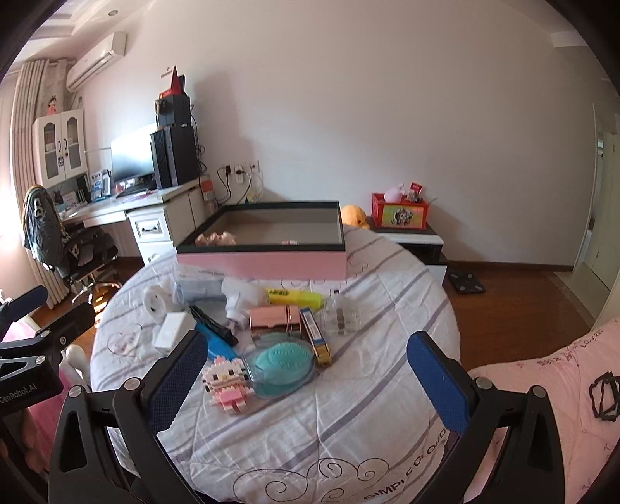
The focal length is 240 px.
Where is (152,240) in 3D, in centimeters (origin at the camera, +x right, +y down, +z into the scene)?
(-84.8, -13.9, 112.4)

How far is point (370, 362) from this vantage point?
22.0 cm

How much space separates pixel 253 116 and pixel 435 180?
1.237 meters

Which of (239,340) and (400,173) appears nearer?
(239,340)

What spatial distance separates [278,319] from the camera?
0.785ft

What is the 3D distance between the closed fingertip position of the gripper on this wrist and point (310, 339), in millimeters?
111

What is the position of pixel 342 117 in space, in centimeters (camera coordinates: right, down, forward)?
(22.1, -88.2, 121.9)

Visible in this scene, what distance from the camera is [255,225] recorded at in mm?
558

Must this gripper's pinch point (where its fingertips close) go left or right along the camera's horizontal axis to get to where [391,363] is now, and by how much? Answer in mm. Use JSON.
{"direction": "right", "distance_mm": 85}

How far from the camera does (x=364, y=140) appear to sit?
127.5cm

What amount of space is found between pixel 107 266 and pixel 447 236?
108.69 inches

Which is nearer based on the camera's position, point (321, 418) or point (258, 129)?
point (321, 418)

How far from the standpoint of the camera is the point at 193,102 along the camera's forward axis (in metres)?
1.196

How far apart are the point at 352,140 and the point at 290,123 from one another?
1.284 feet

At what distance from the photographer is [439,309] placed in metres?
0.278

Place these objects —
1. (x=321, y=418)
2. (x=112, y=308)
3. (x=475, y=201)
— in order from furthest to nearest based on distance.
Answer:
(x=475, y=201) → (x=112, y=308) → (x=321, y=418)

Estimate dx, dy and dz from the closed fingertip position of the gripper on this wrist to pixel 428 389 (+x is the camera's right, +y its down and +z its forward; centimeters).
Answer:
(4.8, 1.3, -5.2)

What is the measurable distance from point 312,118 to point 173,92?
863 millimetres

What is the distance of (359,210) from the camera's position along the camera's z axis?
1241 millimetres

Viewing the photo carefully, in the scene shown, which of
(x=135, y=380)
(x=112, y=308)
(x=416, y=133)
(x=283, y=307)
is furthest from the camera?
(x=416, y=133)

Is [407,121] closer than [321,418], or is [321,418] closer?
[321,418]

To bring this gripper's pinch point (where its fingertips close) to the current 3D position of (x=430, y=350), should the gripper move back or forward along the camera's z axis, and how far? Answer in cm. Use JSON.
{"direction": "back", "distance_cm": 4.6}

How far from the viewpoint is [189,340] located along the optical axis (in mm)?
91

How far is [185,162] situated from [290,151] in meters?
0.650

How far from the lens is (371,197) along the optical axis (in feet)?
4.757

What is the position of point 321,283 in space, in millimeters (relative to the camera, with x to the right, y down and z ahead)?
(24, 26, 352)

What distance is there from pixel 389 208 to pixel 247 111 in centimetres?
104.6
